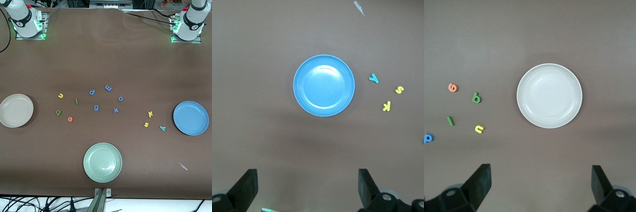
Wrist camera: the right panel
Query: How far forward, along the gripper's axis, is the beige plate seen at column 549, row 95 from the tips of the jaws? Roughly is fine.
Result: 0.38 m
